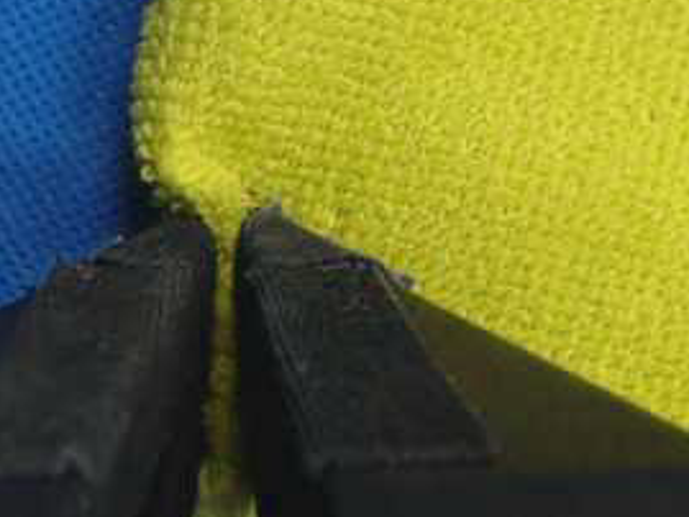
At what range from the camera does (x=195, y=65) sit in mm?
157

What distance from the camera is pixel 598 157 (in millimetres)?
164

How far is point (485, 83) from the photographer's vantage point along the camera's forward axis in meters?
0.16

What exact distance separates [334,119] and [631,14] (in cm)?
3.2

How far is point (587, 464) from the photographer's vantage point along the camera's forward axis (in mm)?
80

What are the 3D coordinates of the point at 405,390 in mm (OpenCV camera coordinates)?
(3, 8, 94)

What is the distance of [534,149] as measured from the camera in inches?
6.41

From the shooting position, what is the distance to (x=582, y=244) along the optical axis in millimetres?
163

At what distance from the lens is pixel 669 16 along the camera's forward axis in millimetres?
166

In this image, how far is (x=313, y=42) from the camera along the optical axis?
0.524ft

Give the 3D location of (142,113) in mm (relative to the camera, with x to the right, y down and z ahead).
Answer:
(-20, -14, 157)

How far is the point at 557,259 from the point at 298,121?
1.14 inches

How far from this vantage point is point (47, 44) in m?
0.14

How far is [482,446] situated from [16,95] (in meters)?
0.07

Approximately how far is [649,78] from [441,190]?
0.079 feet

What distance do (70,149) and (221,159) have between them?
16 mm

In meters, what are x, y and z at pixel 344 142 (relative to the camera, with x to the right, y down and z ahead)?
(0.000, -0.011, 0.160)
